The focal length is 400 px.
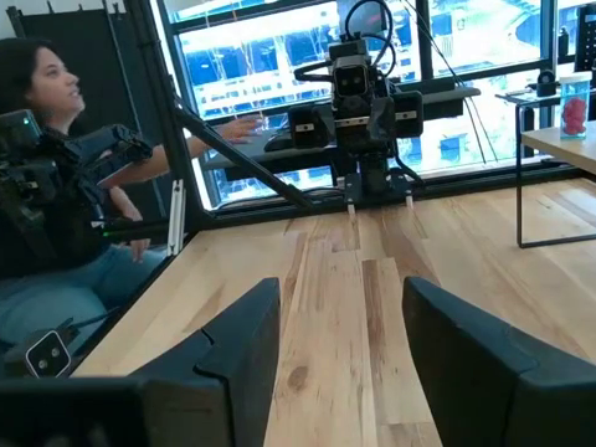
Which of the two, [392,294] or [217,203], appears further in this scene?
[217,203]

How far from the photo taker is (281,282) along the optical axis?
1.757 feet

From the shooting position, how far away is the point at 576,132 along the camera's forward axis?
1.272 feet

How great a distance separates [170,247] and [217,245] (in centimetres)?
8.4

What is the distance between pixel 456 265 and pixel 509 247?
3.16 inches

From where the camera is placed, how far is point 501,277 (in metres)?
0.451

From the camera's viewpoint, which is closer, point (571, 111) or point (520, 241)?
point (571, 111)

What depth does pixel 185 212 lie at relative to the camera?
785mm

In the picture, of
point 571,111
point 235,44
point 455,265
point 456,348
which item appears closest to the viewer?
point 456,348

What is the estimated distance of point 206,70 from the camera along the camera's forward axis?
215.7 centimetres

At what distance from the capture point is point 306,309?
46.2 centimetres

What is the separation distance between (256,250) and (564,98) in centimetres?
46.1

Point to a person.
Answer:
(51, 288)

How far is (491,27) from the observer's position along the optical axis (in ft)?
5.981

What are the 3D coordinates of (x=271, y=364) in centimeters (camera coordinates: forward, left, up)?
(9.0, 0.6, -3.1)

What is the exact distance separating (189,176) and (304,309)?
1.365ft

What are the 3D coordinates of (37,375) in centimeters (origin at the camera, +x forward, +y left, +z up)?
(38.5, 24.7, -14.4)

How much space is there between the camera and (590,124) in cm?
42.7
